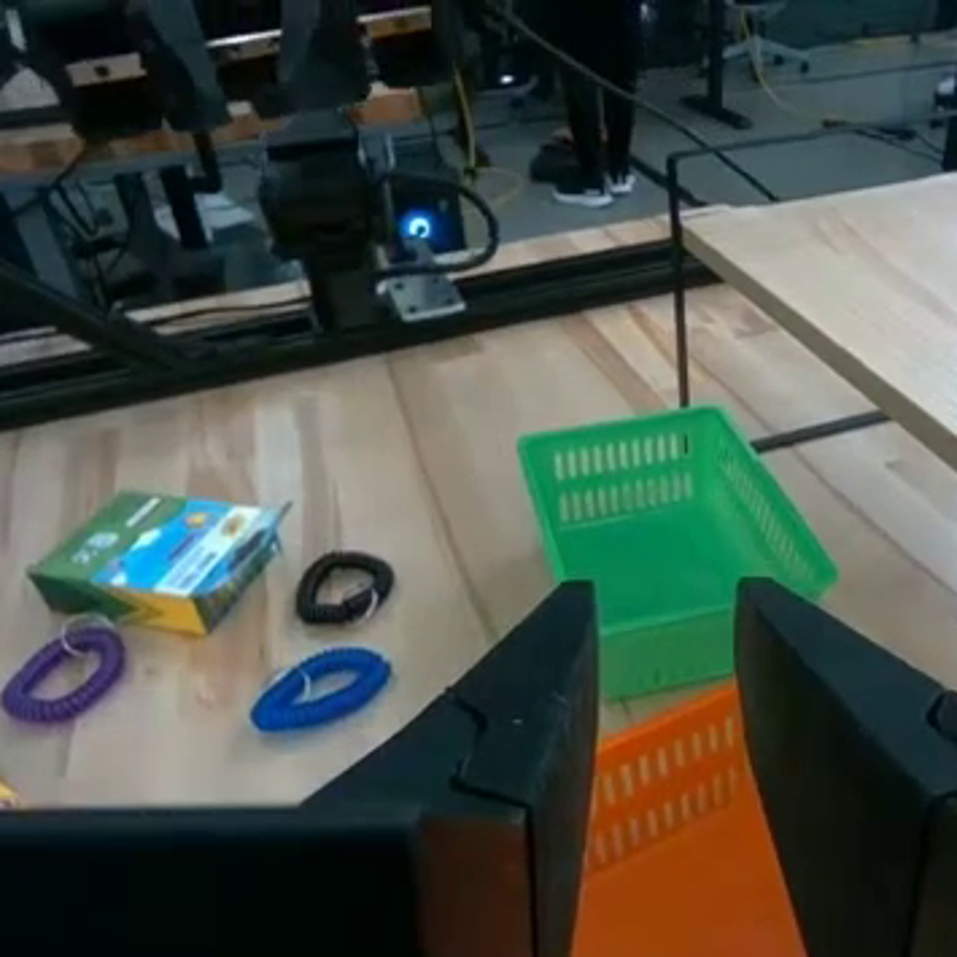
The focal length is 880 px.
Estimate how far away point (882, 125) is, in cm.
390.8
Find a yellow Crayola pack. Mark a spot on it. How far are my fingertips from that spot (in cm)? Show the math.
Where the fingertips would meet: at (684, 632), depth ≈ 10.9 cm
Yellow Crayola pack: at (157, 564), depth ≈ 43.6 cm
Forward = object depth - fingertip depth = 43.6 - 10.9 = 32.7 cm
Right of the fingertips ≈ -23.1 cm
Down from the fingertips ≈ 2.3 cm
Total distance = sqrt(forward^2 + right^2 + down^2) = sqrt(32.7^2 + (-23.1)^2 + 2.3^2) = 40.1 cm
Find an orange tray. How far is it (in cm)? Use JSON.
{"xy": [686, 904], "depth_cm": 30.2}
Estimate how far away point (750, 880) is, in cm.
30.8
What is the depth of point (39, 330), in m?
0.755
